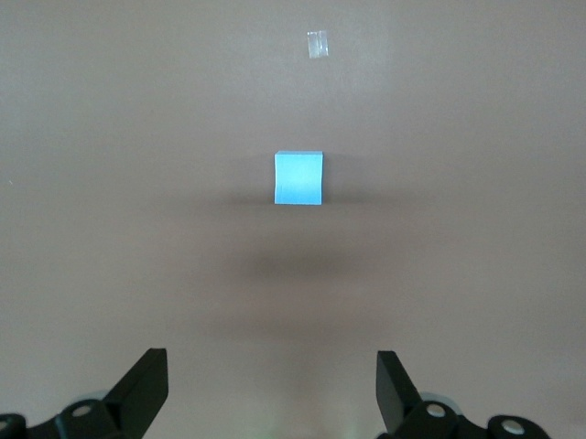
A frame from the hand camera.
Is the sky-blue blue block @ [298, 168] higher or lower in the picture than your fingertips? Higher.
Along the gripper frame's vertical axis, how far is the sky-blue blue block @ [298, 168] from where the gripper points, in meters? Up 0.105 m.
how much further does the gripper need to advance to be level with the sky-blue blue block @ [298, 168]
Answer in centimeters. 27.4 cm.
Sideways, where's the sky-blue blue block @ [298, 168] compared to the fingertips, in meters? Right 0.012 m.
